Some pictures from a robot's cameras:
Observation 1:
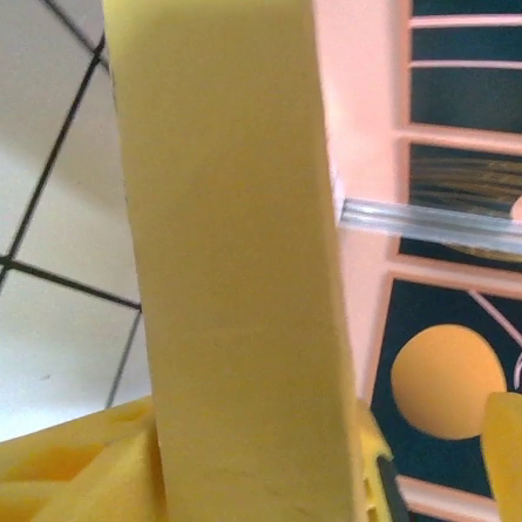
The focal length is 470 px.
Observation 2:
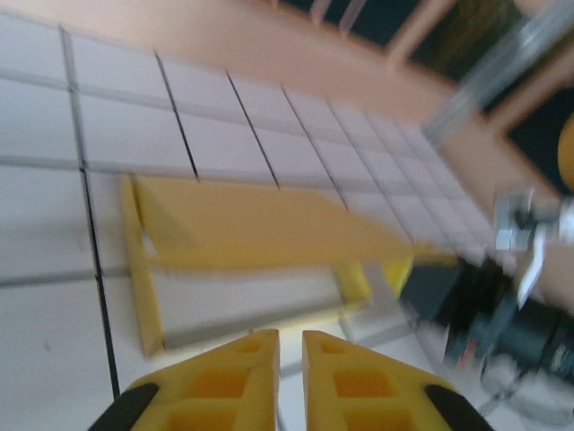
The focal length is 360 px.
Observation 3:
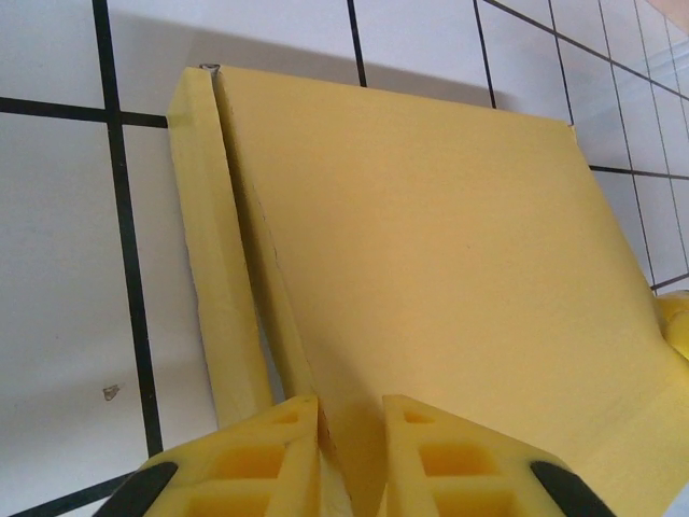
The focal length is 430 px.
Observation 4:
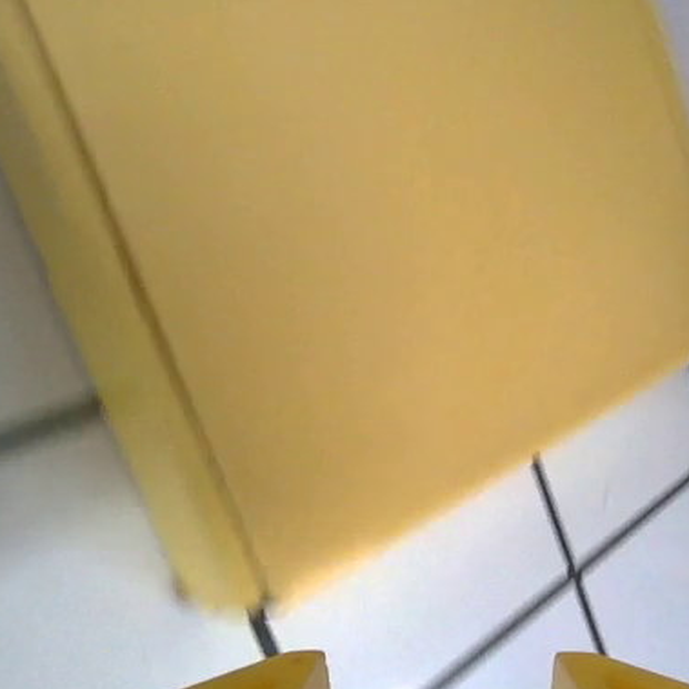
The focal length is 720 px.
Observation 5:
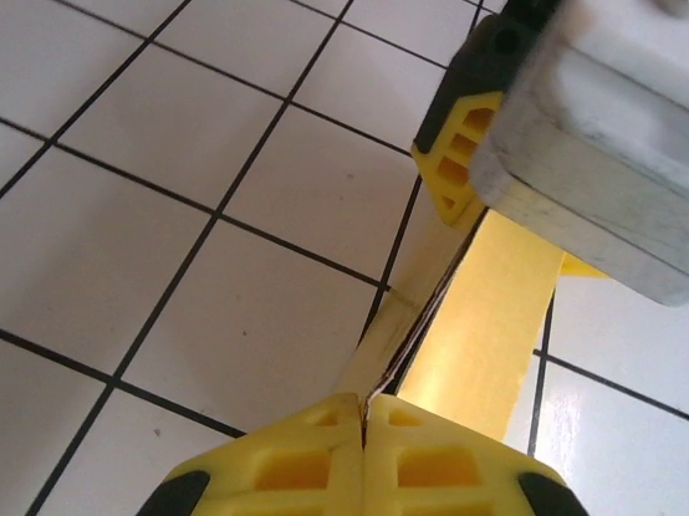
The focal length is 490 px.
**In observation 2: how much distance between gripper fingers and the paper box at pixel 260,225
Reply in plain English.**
About 15.7cm straight-line.

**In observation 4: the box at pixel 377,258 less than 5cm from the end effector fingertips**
No.

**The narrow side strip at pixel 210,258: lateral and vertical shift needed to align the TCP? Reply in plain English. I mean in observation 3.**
The offset is 3.6cm to the left and 2.3cm up.

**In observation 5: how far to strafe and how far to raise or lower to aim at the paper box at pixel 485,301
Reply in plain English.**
3.2cm to the right and 0.3cm up should do it.

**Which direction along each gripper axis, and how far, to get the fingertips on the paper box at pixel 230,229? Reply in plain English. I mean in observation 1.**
Travel 1.4cm to the left, 4.7cm up and 1.3cm back.

